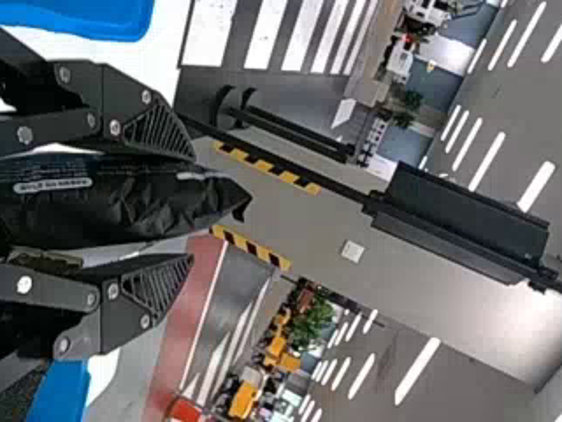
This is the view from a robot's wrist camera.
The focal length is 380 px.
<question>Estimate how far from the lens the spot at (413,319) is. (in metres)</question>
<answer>2.405</answer>
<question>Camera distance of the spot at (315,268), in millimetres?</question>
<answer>2543</answer>
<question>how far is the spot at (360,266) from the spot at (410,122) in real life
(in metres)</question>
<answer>7.157</answer>
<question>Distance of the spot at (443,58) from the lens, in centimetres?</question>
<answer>826.9</answer>
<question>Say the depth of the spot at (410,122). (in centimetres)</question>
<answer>866.6</answer>
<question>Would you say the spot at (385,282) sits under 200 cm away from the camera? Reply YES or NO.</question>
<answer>NO</answer>
